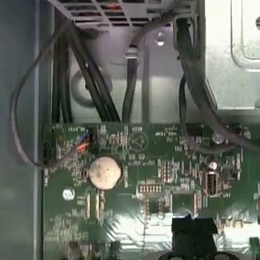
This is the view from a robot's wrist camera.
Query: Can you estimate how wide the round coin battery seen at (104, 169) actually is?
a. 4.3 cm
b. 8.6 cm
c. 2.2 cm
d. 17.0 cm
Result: c.
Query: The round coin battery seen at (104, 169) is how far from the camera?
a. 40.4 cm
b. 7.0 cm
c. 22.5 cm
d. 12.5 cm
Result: c.
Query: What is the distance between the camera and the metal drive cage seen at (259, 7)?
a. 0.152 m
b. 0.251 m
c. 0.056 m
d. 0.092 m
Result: a.
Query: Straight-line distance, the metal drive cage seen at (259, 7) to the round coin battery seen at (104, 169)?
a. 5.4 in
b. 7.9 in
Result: a.
